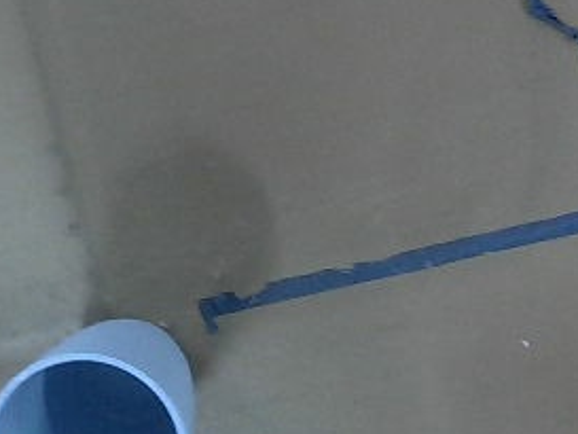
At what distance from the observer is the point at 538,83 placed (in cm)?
44.7

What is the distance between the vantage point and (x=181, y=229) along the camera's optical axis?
462mm

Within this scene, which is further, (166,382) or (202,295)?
(202,295)

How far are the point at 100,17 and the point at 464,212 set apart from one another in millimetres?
191

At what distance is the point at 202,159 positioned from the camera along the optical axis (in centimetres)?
45.7

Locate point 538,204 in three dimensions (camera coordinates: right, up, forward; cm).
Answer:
(11.5, 0.6, 45.6)

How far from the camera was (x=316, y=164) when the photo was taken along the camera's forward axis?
45.6 centimetres

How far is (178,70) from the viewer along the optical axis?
0.450m

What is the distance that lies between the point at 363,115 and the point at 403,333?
0.105 m

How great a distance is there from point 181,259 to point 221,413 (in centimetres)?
7.8

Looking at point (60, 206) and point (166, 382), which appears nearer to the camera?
point (166, 382)

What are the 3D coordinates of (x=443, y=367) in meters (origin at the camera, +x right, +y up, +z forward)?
(0.073, -0.071, 0.469)

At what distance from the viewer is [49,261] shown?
46.6cm

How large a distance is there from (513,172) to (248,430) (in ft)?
0.578

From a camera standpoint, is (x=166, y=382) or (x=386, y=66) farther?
(x=386, y=66)

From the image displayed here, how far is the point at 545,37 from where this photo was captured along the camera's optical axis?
0.444m

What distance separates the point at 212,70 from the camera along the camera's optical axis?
450 millimetres

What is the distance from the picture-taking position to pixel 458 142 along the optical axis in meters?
0.452

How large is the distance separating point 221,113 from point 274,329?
106 millimetres

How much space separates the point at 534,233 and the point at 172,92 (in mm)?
181

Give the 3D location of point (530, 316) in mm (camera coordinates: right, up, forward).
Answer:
(113, -47, 464)
